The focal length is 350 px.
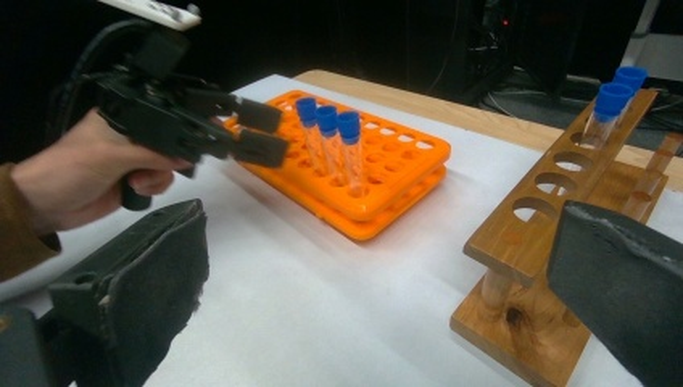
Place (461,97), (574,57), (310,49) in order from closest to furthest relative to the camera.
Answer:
1. (310,49)
2. (461,97)
3. (574,57)

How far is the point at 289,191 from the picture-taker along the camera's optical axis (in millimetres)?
344

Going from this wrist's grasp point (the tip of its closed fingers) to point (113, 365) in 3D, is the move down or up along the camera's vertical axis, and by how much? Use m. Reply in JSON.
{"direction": "down", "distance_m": 0.022}

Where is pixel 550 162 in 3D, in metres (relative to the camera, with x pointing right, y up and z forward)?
(0.134, 0.020, 0.223)

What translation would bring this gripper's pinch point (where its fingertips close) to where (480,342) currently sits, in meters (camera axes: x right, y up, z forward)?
(0.078, -0.086, 0.103)

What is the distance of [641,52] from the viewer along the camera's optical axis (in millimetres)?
1285

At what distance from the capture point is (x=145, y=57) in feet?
0.771

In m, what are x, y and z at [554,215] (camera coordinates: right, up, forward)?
(0.118, -0.012, 0.192)

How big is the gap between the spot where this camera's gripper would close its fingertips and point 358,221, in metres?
0.177

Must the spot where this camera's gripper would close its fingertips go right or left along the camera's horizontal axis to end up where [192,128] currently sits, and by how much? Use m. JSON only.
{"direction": "left", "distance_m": 0.110}

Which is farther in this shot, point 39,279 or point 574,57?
point 574,57

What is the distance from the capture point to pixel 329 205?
1.006 ft

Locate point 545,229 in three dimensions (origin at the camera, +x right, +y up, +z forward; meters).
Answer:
(0.106, -0.019, 0.180)

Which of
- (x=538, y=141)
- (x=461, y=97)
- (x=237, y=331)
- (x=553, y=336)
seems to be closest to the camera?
(x=553, y=336)

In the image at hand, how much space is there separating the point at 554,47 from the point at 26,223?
181.5cm

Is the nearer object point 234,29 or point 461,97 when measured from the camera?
point 234,29

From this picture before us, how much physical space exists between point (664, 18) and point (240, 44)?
155.8 cm

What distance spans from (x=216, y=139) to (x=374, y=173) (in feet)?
0.426

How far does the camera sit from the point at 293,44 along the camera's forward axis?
149.5 cm

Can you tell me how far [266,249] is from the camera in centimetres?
31.2

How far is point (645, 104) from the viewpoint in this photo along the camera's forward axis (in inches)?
10.47

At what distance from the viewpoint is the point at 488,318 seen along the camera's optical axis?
0.719ft

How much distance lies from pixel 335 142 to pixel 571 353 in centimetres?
19.9

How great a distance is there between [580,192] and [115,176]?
0.314m

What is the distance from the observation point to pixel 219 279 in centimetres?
28.9

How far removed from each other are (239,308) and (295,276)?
0.049m

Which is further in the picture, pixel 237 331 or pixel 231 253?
pixel 231 253
